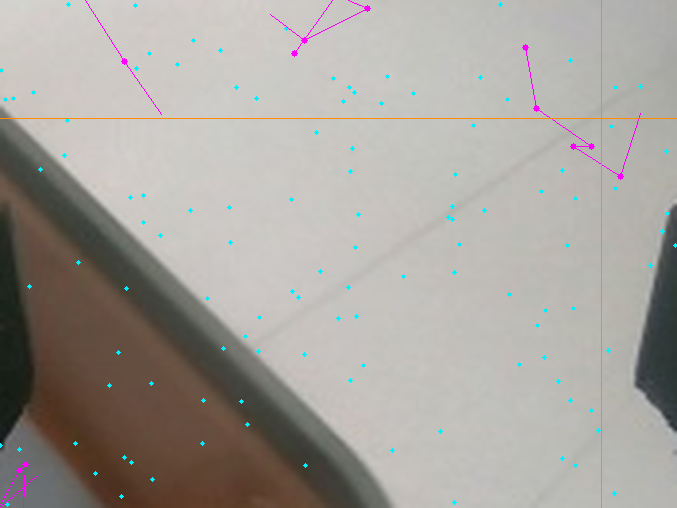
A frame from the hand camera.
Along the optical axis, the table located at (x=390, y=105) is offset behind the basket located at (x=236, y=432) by 0.207 m.
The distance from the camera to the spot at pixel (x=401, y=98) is 0.365 m.
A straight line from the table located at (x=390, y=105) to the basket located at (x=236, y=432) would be 0.231 m long.
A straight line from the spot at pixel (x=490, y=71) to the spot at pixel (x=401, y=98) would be 0.054 m long.
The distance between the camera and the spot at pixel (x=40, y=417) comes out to 0.211 m.
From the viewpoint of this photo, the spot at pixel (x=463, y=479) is 0.240 m away.
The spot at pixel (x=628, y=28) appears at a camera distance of 0.452 m.
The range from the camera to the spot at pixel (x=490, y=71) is 0.395 m.
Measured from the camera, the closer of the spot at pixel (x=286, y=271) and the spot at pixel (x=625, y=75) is the spot at pixel (x=286, y=271).
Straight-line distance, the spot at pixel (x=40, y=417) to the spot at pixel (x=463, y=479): 0.120 m.
